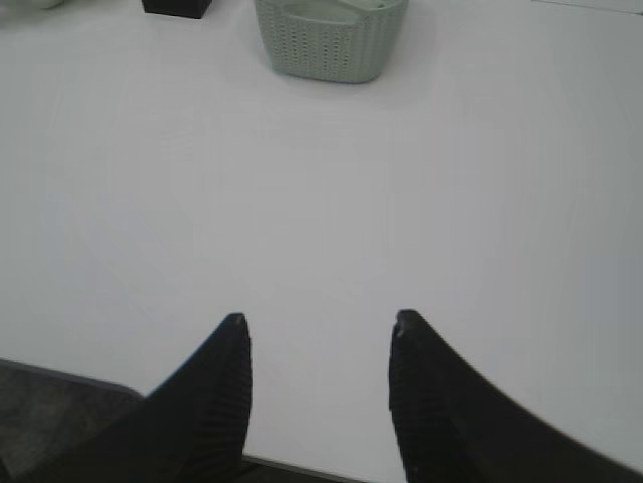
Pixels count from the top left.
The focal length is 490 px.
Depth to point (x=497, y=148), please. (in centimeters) About 46.9 centimeters
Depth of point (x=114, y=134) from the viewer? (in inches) About 18.6 inches
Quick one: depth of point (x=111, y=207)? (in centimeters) About 42.2 centimeters
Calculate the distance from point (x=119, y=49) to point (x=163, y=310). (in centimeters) About 33.7 centimeters
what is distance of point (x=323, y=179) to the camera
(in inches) About 17.5 inches
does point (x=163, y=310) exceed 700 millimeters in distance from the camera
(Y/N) N
